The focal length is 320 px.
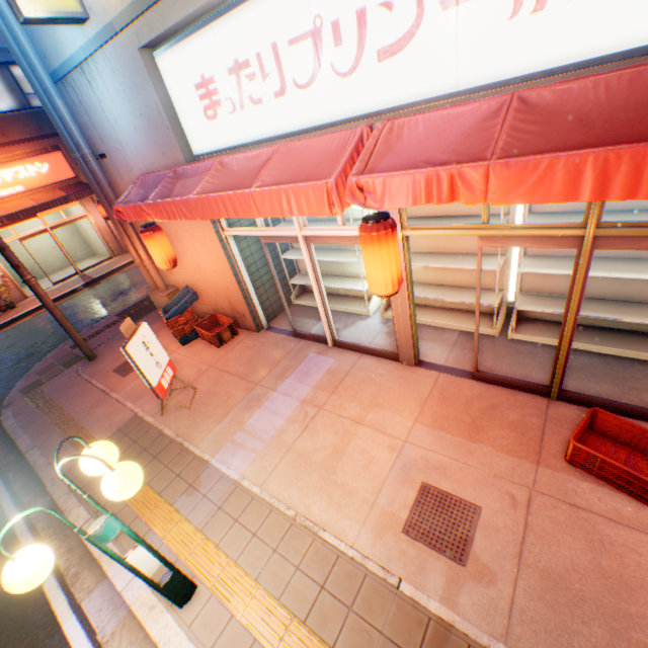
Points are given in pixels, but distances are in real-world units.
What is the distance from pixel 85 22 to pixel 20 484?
7.86m

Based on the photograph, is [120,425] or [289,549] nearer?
[289,549]

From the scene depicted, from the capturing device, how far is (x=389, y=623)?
3.04 m

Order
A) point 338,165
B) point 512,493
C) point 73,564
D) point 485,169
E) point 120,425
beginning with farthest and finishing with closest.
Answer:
point 120,425, point 73,564, point 512,493, point 338,165, point 485,169

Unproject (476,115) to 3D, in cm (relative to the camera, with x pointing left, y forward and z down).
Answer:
(-135, 287, -184)

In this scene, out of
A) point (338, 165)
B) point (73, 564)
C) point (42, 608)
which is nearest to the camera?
point (338, 165)

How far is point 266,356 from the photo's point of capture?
694 cm

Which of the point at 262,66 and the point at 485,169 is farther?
the point at 262,66

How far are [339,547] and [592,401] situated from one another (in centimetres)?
375

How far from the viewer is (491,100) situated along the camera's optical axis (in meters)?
2.80

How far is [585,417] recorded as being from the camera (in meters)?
3.83

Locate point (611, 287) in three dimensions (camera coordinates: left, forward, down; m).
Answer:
(-4.33, 4.89, -0.56)

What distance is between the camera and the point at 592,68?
8.75 feet

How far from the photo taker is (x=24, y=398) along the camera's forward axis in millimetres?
7824

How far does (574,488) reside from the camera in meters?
3.59

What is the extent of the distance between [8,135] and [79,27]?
1235 cm

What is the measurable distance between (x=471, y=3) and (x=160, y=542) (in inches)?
264

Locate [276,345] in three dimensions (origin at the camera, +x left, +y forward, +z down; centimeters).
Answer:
(105, 719, 48)

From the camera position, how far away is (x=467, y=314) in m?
6.37

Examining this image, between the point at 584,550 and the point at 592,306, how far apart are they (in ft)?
11.3

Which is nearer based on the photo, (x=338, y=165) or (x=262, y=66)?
(x=338, y=165)

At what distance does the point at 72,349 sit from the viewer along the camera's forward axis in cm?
941

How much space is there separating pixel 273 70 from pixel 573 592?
6.49 metres
